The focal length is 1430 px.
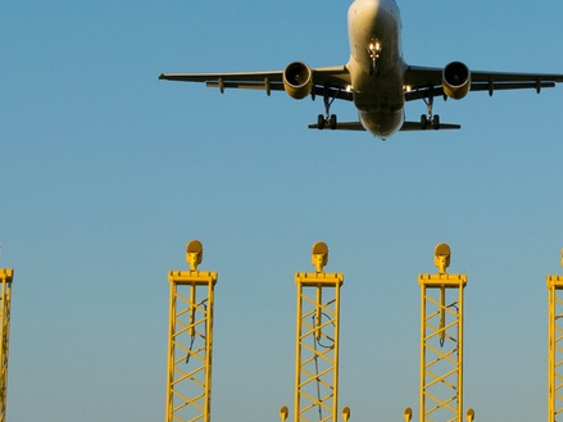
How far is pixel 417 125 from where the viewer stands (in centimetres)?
5333

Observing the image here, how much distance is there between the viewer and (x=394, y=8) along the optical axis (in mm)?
45402

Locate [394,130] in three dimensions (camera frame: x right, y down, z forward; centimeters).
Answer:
(406, -291, 5141)

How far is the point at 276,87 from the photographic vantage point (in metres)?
52.5

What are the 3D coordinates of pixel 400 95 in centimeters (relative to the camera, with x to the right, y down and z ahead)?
(400, -387, 4790)

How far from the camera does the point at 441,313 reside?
80.8 feet

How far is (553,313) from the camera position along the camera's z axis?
2398 cm

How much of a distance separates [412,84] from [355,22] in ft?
21.2

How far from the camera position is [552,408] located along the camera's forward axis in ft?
76.4

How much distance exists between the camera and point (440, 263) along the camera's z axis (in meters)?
24.8

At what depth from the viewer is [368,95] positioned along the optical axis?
156ft

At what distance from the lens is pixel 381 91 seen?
1859 inches

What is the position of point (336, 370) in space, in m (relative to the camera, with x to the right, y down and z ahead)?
(0.92, 2.67, 23.94)
